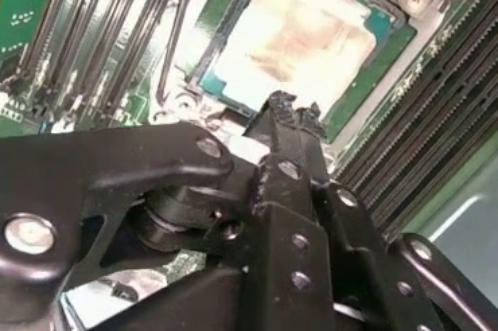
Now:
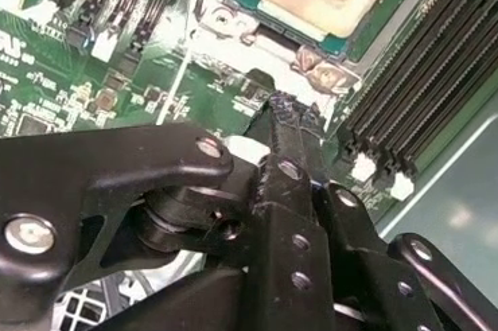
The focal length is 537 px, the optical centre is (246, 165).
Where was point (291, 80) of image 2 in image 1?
hidden
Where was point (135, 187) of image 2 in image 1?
on the gripper
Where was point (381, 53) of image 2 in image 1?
[355, 134]
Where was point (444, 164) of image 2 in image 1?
hidden
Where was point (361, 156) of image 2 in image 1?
hidden
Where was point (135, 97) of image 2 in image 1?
hidden
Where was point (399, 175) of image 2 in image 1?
hidden
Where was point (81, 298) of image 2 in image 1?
out of view
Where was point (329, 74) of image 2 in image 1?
hidden
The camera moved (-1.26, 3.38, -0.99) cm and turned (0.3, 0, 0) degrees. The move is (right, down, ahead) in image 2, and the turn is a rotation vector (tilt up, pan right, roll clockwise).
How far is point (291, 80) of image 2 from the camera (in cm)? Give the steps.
Match in image 1: hidden, so can't triangulate
Depth ≈ 21.2 cm
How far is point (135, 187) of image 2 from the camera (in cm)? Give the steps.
Match in image 1: it moves with the camera, so can't triangulate
Depth ≈ 9.6 cm
